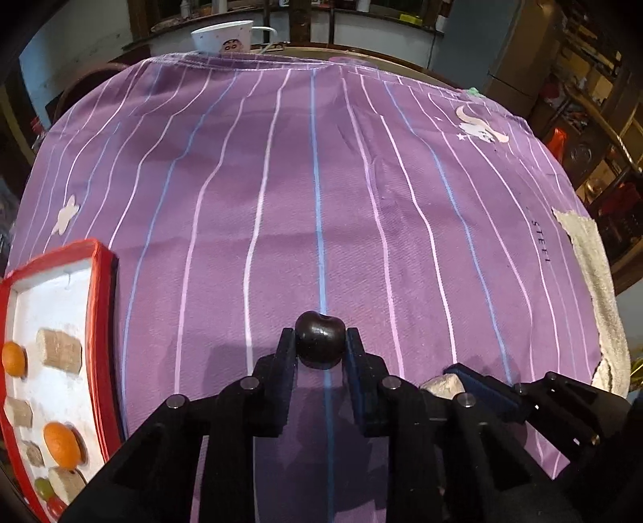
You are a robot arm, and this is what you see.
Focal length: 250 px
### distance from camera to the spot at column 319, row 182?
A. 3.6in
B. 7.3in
B.

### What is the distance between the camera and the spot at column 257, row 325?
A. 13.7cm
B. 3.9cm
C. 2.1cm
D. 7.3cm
A.

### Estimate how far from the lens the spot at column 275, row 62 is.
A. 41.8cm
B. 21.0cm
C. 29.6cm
C.

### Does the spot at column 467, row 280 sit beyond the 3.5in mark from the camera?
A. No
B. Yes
B.

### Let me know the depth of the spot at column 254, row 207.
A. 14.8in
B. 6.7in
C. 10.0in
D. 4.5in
B.

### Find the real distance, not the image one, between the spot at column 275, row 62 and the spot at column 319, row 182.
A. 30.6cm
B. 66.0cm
A.

